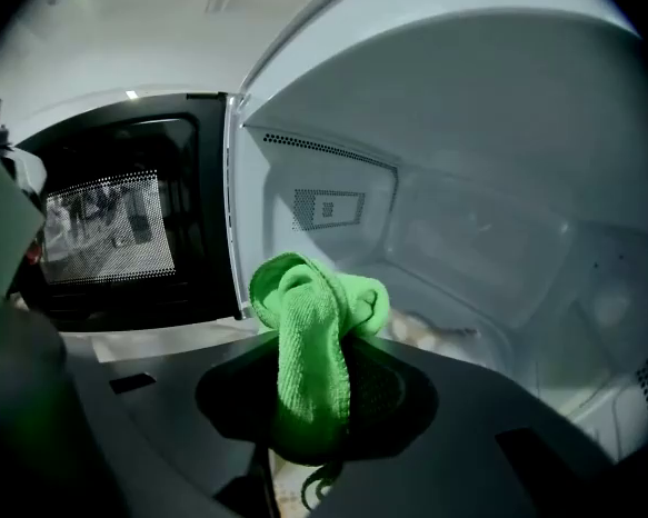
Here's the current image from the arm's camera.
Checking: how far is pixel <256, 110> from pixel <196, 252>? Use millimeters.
~140 millimeters

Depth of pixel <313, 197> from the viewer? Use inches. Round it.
~9 inches

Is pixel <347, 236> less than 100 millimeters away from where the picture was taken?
no

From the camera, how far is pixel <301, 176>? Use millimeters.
~181 millimeters

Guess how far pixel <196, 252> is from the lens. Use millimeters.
~144 millimeters

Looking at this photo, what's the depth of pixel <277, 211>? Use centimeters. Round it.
~19 centimeters

